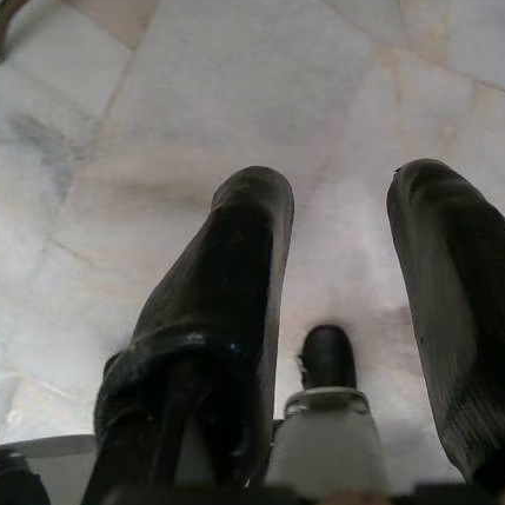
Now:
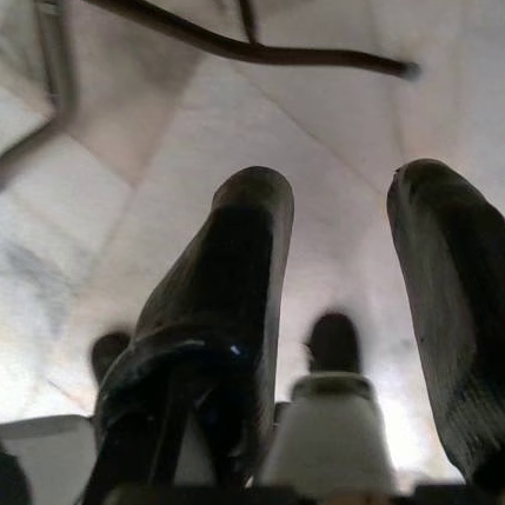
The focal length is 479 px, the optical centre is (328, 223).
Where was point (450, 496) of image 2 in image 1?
on the gripper
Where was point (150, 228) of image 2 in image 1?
[151, 88]
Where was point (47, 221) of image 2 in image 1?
[49, 89]
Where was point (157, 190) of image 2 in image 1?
[156, 50]
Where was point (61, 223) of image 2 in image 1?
[63, 89]
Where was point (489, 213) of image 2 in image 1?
on the gripper
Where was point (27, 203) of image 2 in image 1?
[29, 72]
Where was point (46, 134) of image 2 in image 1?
out of view
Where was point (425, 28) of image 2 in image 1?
out of view
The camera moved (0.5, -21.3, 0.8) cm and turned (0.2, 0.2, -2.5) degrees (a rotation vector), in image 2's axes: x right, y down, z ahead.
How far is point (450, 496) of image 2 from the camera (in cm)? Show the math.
In image 1: it moves with the camera, so can't triangulate
Depth ≈ 6.6 cm
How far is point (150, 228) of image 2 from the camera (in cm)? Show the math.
In image 1: (151, 88)
Lens distortion: small
With the camera's turn undone = (151, 88) rotated by (-0.2, -0.2, 2.5) degrees = (155, 82)
Shift in y = 82 - 228 = -146 px
Pixels from centre = 82 - 223 = -141 px
Depth = (focal length * move down - pixels from centre * move ahead) / shift = (479 * (-21.3) - (-141) * 0.8) / (-146) = (-10202.7 - (-112.8)) / (-146) = -10089.9 / (-146) = 69.1 cm
